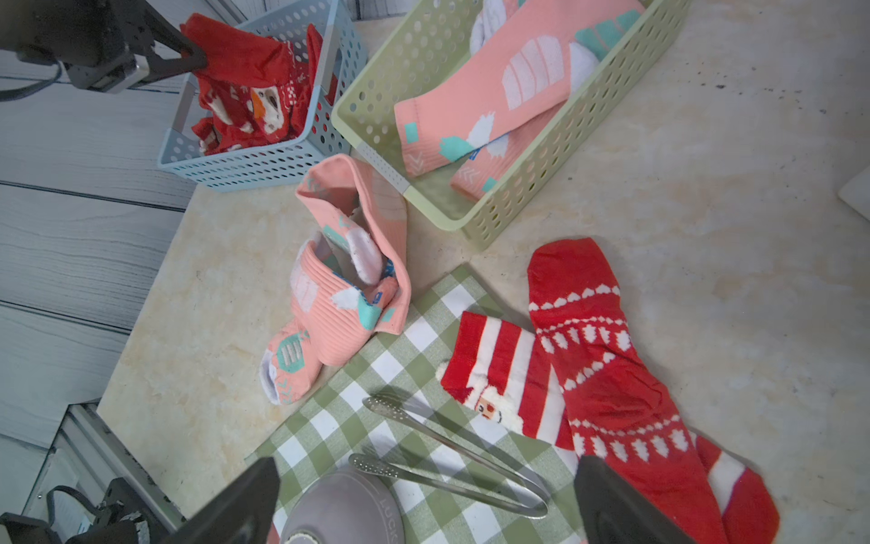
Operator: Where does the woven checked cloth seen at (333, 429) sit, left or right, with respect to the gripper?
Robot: The answer is left.
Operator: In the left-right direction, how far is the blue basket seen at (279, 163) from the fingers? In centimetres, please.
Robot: Looks like 19.6 centimetres left.
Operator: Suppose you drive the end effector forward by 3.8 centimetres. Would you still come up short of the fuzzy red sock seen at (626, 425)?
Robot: Yes.
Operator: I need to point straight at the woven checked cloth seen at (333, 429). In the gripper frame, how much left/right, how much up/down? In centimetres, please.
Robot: Shift 10.3 centimetres left and 17.9 centimetres down.
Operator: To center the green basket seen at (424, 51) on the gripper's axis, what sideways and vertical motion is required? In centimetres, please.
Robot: The gripper should go 0.9 centimetres left and 15.7 centimetres up.
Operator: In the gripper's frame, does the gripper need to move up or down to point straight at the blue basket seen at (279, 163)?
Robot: For pointing at the blue basket seen at (279, 163), the required vertical shift in the gripper's own frame is up.
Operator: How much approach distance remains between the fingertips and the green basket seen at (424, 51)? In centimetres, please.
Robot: Around 34.9 centimetres to go.
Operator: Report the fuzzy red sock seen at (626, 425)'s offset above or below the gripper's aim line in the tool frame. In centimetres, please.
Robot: Move 8.9 centimetres down.
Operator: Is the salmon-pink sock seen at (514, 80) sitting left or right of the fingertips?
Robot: Hmm, right.
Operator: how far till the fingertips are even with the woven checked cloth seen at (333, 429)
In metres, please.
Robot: That'd be 0.164 metres.
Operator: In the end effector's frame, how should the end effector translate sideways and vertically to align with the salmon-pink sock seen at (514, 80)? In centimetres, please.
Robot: Move 7.8 centimetres right and 12.4 centimetres up.
